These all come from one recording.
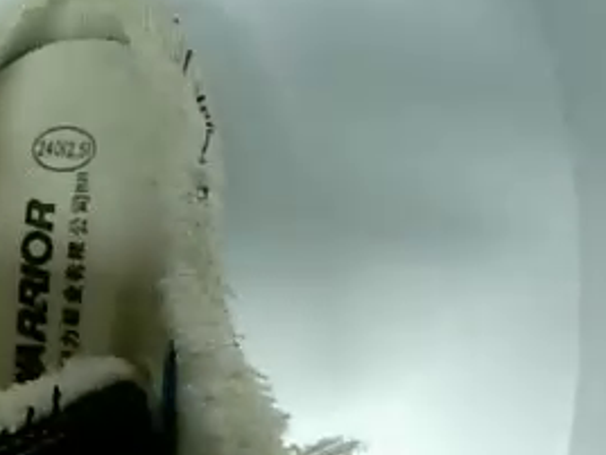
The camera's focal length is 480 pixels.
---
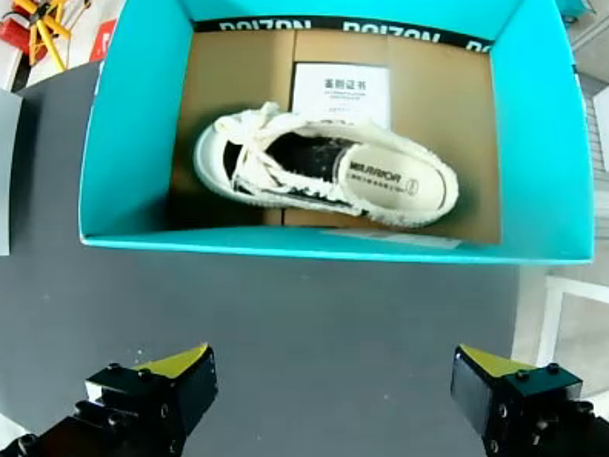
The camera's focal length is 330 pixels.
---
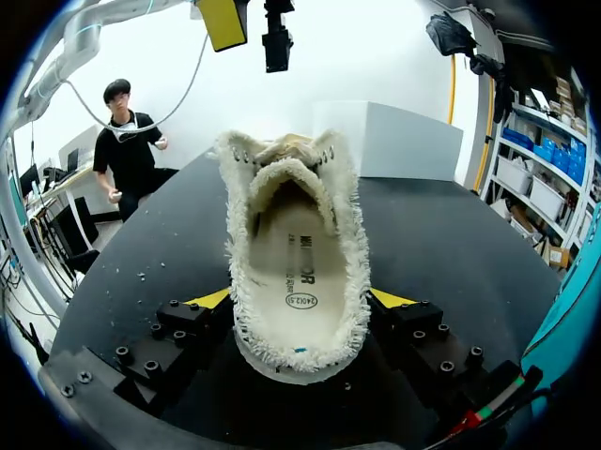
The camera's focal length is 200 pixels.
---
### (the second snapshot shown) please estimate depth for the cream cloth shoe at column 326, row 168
26.0 centimetres

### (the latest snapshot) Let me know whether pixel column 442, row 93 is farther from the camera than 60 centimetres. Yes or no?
yes

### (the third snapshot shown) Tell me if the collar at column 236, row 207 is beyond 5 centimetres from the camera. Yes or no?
yes

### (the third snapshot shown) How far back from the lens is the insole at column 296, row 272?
12.0 centimetres

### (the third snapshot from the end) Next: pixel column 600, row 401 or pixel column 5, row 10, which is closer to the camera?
pixel column 5, row 10

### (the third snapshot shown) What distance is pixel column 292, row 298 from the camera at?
10.3 centimetres

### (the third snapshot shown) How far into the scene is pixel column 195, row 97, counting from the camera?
108.6 centimetres

